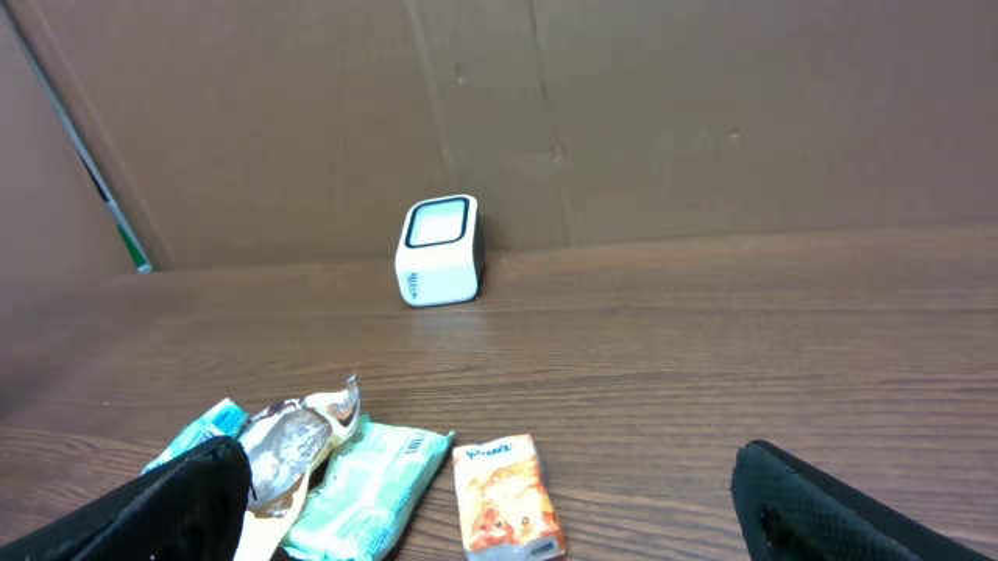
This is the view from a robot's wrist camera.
1. Check the distance from my fingertips to the orange packet located at x=510, y=529.
A) 40.8 centimetres
B) 19.1 centimetres
C) 87.0 centimetres
B) 19.1 centimetres
2. Find: distance between gripper tips and the green wipes pack located at x=351, y=522.
A) 23.0 centimetres
B) 46.2 centimetres
C) 93.0 centimetres
D) 11.4 centimetres
A) 23.0 centimetres
